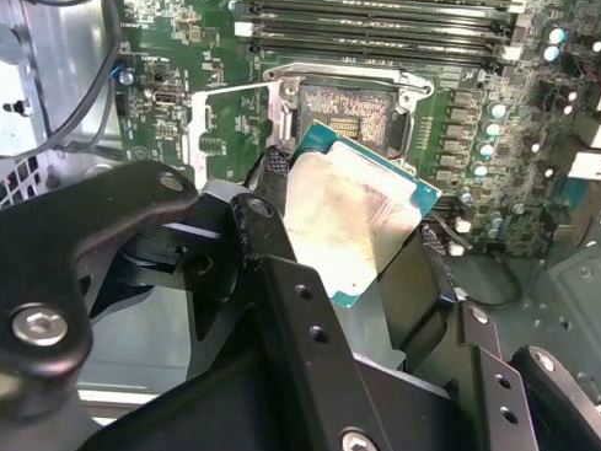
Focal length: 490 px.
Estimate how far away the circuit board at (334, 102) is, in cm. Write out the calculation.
Actual size ≈ 28.9 cm
Endpoints: (117, 102), (591, 102)
Size in pixels = 591 - 117 = 474 px
Distance = focal length × actual size / size in pixels = 490 × 28.9 / 474 = 29.9 cm
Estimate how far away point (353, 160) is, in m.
0.136
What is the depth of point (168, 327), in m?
0.277
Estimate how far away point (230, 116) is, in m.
0.306
